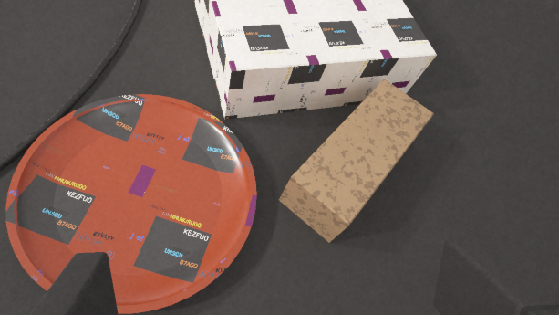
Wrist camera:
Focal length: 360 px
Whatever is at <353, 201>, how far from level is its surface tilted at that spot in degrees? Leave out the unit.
0
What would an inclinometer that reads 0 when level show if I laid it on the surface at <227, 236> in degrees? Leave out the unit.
27
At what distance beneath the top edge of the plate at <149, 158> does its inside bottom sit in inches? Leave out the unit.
0.4
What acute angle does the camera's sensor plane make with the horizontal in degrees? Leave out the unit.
33
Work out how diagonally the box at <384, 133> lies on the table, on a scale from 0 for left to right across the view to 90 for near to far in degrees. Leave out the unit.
51
